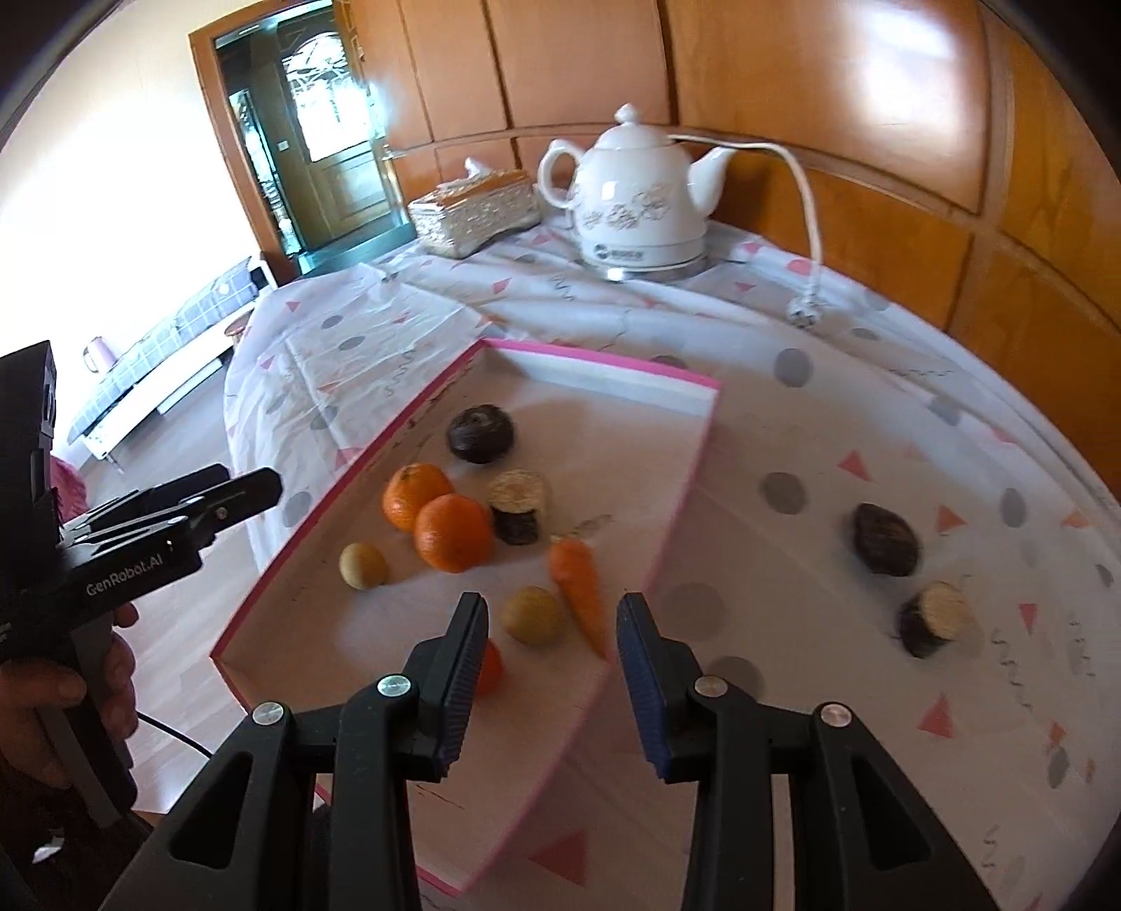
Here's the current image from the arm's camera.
| proximity winner the patterned tablecloth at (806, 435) vs the carrot | The carrot |
| nearest pick (the dark round fruit at (480, 433), the pink-rimmed tray) | The dark round fruit |
| breadth of the dark round fruit at (480, 433) | 4.3 centimetres |
| the small yellowish fruit at (534, 615) depth estimate | 18.2 centimetres |
| gripper opening for the small yellowish fruit at (534, 615) | 2.9 centimetres |
